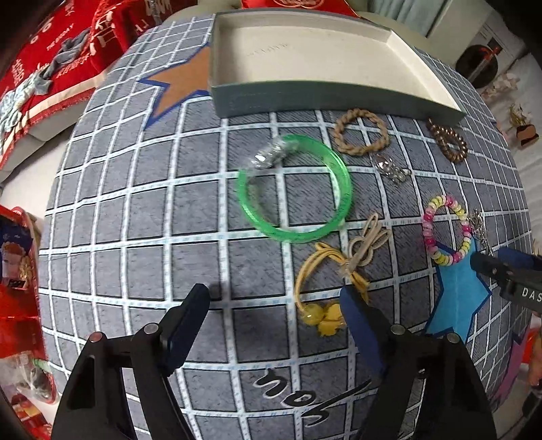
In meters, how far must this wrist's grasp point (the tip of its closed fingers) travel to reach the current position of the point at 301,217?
0.048

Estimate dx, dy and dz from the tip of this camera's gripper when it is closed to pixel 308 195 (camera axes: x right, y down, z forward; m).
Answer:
(0.023, -0.059, 0.008)

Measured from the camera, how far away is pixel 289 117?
152mm

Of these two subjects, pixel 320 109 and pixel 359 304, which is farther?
pixel 320 109

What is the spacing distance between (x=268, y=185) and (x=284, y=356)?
4.42 inches

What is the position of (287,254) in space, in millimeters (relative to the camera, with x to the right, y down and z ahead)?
(8, 14, 129)

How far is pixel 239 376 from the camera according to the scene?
0.364 ft

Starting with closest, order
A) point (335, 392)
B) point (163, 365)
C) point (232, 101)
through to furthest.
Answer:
point (163, 365) < point (335, 392) < point (232, 101)

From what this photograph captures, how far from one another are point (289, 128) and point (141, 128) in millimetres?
133

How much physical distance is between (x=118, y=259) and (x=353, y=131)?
21.3 cm

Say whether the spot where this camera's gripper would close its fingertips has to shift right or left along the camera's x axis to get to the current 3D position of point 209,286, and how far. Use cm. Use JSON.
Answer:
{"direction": "left", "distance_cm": 4.0}

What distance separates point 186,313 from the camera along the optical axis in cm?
8.2

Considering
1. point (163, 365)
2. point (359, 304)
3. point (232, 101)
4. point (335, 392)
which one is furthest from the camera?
point (232, 101)

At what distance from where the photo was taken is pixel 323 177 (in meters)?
0.142

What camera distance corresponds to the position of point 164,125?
14.7 cm

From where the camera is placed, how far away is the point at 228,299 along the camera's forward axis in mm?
122

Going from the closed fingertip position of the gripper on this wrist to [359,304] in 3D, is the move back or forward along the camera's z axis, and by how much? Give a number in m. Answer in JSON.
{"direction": "back", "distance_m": 0.041}

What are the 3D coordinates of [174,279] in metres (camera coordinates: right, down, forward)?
(-0.064, 0.031, 0.123)

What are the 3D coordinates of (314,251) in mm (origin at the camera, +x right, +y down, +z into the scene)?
(26, 13, 131)

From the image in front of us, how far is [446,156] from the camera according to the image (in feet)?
0.516

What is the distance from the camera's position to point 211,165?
140mm

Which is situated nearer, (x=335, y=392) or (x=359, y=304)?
(x=359, y=304)

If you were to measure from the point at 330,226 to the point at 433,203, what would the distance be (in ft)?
0.339

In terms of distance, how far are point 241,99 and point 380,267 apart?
6.19 inches

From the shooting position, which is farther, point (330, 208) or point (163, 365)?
point (330, 208)

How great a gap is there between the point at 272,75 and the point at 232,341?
224 mm

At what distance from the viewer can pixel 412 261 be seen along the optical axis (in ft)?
0.436
